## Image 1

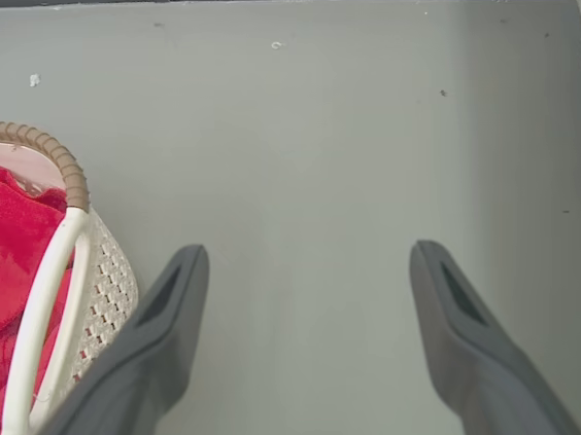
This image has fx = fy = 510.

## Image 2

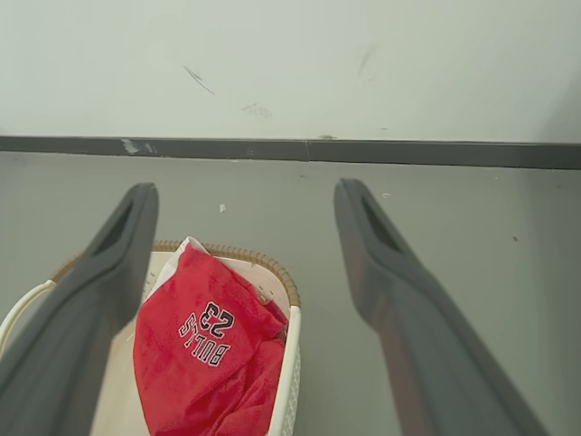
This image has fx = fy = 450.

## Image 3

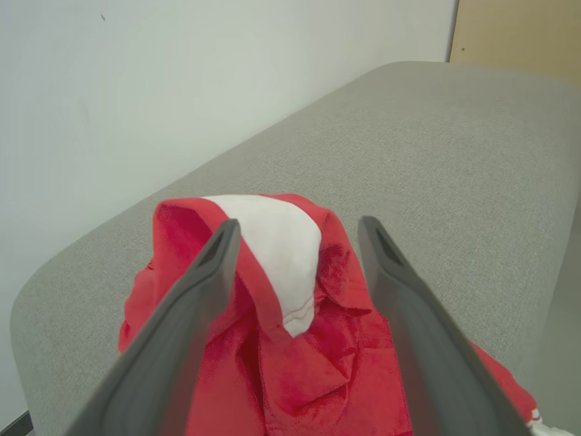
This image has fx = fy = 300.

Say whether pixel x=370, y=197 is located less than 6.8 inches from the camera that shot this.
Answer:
No.
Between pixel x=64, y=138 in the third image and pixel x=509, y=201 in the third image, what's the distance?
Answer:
22.9 inches.
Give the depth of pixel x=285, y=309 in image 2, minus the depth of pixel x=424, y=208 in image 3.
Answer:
4.7 inches.
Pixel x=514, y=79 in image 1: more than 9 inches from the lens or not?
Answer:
Yes.
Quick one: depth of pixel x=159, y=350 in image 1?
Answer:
3.0 inches.
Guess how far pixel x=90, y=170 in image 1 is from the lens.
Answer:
17.9 inches.
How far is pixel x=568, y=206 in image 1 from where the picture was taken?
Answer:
15.8 inches.
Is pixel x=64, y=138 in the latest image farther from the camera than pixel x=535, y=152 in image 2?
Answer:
No.
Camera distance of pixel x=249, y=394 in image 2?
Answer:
17.2 inches.
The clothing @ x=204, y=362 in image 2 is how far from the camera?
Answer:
17.6 inches.
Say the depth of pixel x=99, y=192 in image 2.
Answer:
30.2 inches.
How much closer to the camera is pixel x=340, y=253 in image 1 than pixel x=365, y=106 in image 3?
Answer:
6.2 inches.
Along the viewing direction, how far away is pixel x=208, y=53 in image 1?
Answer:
20.0 inches.
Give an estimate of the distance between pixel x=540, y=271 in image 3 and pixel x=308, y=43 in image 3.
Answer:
22.4 inches.
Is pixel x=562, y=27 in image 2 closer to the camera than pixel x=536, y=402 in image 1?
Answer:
No.
